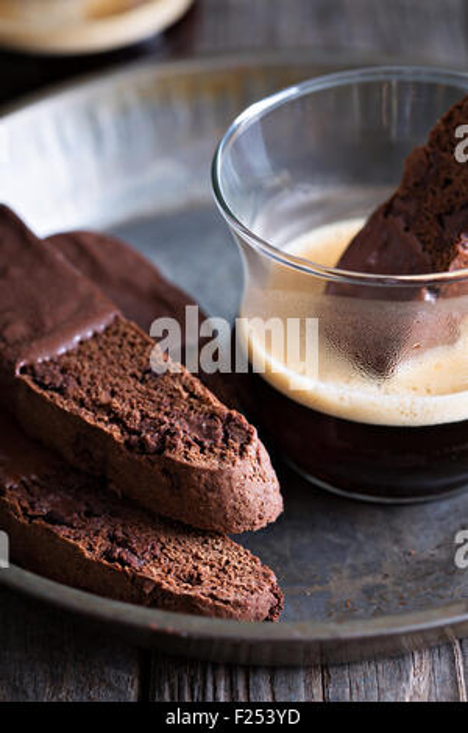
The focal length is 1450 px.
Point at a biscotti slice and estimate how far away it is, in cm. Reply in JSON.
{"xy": [139, 293], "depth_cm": 37.0}
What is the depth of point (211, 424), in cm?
31.9
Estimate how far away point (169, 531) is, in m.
0.321
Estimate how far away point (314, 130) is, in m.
0.382
